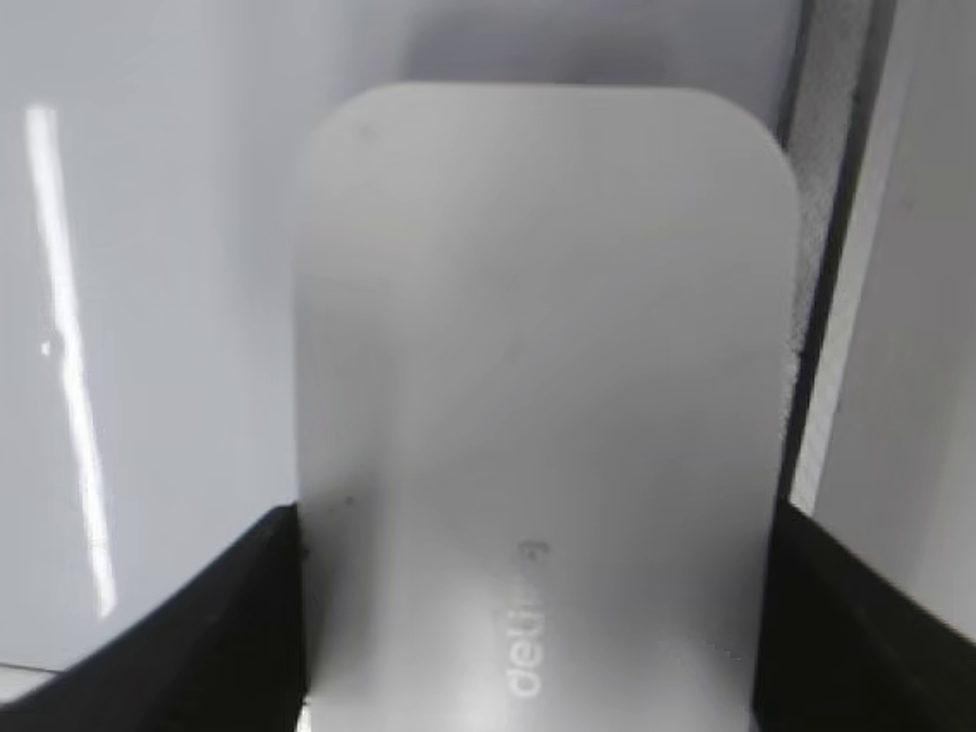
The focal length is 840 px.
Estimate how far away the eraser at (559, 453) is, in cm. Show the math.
Actual span ≈ 6.1 cm
Edge pixels: (299, 453), (779, 453)
Apparent span = 779 − 299 = 480 px
Distance = focal length × actual span / apparent span = 840 × 6.1 / 480 = 10.7 cm
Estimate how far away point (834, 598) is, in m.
0.09
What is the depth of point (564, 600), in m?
0.11
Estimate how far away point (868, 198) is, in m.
0.15
